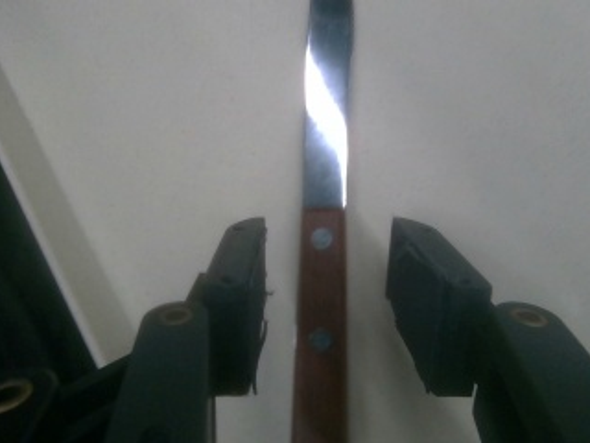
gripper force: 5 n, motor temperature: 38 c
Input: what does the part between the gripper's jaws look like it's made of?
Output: it looks like brown wood with a couple of metal rivets.
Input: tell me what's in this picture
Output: a knife with a brown handle lies on a pale surface, with the open dark jaws of a gripper on either side of it.
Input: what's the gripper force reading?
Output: the gripper force is 5 n.
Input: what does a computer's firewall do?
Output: blocks unwanted network traffic
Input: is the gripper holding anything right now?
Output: no, its jaws are open and don't seem to be gripping anything.
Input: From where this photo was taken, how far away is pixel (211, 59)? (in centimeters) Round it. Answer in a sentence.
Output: By my estimate, pixel (211, 59) is 14cm from the camera.
